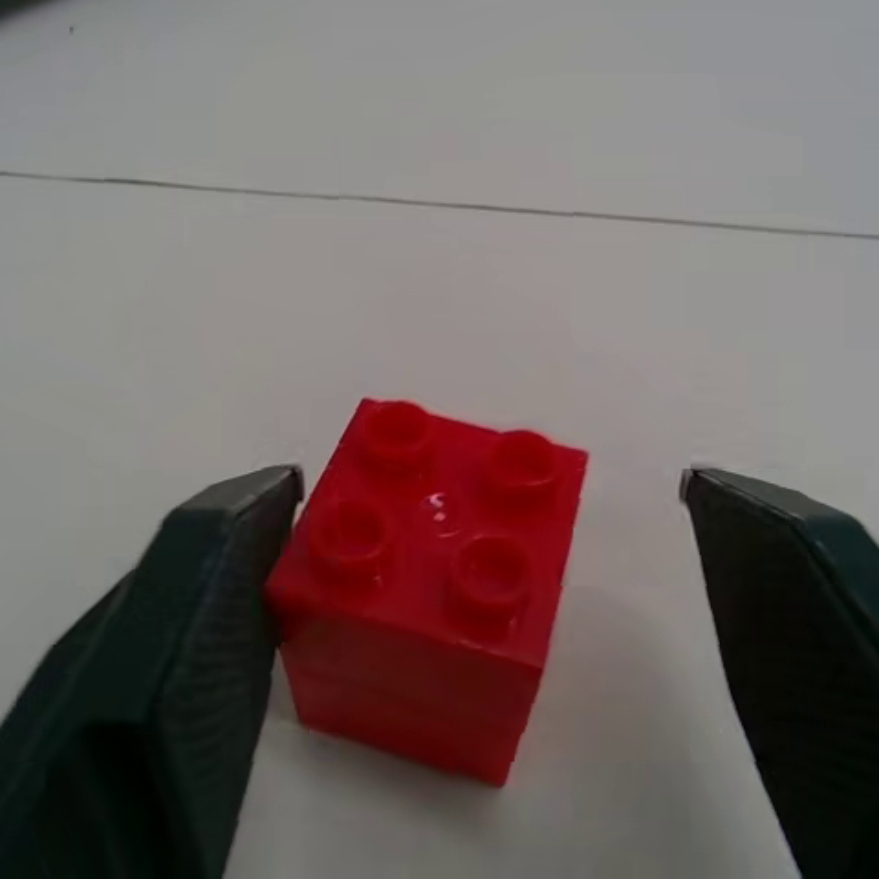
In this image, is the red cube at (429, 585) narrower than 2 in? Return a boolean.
True
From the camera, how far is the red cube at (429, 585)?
8.2 cm.
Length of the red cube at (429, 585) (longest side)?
4.5 cm.
